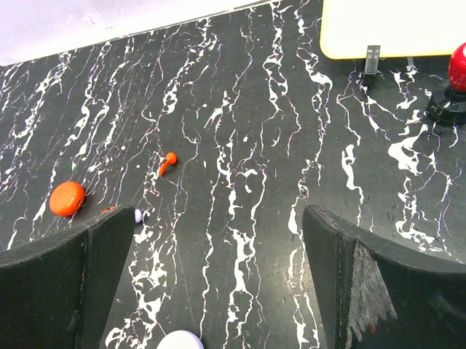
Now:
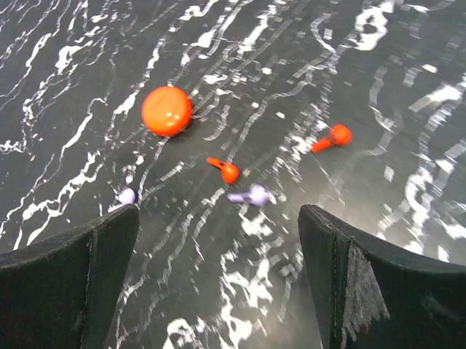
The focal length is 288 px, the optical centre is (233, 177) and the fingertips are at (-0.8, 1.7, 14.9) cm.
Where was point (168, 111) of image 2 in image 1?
[67, 196]
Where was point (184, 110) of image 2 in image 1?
[77, 190]
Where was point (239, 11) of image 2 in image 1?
[98, 126]
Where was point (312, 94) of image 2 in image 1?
[151, 146]
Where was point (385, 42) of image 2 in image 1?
[179, 104]
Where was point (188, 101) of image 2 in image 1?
[80, 187]
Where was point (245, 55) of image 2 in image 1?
[108, 146]
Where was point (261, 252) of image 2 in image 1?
[151, 248]
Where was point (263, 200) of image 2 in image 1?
[142, 217]
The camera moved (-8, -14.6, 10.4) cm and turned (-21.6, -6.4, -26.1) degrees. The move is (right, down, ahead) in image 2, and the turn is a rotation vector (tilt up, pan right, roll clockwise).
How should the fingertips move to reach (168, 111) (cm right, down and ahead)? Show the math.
In image 1: (67, 196)
Lens distortion: small
Without the rotation = (67, 196) rotated by (21.6, 6.4, 26.1) degrees = (127, 17)
Parallax in y = 17 − 111 = -94 px
Pixels from centre = 17 − 177 = -160 px
Depth = (focal length × move down − pixels from centre × move ahead) ÷ parallax = (288 × (-14.6) − (-160) × 10.4) ÷ (-94) = (-4204.8 − (-1664)) ÷ (-94) = -2540.8 ÷ (-94) = 27.0 cm
Right of the camera = (x − centre x) × depth ÷ focal length = (168 − 233) × 27.0 ÷ 288 = -6.1 cm
Down from the camera = (y − centre y) × depth ÷ focal length = (111 − 177) × 27.0 ÷ 288 = -6.2 cm
From the fingertips = (right, down, depth) − fingertips = (-6.1, -6.2, 27.0) − (-0.8, 1.7, 14.9) = (-5.3, -7.9, 12.1) cm
Between the fingers? no
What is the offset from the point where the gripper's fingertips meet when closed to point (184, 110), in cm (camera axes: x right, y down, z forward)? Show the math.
In image 1: (77, 190)
Lens distortion: small
Without the rotation = (77, 190) rotated by (21.6, 6.4, 26.1) degrees = (138, 15)
Parallax in y = 15 − 110 = -95 px
Pixels from centre = 15 − 177 = -162 px
Depth = (focal length × move down − pixels from centre × move ahead) ÷ parallax = (288 × (-14.6) − (-162) × 10.4) ÷ (-95) = (-4204.8 − (-1684.8)) ÷ (-95) = -2520 ÷ (-95) = 26.5 cm
Right of the camera = (x − centre x) × depth ÷ focal length = (184 − 233) × 26.5 ÷ 288 = -4.5 cm
Down from the camera = (y − centre y) × depth ÷ focal length = (110 − 177) × 26.5 ÷ 288 = -6.2 cm
From the fingertips = (right, down, depth) − fingertips = (-4.5, -6.2, 26.5) − (-0.8, 1.7, 14.9) = (-3.7, -7.9, 11.6) cm
Between the fingers? no
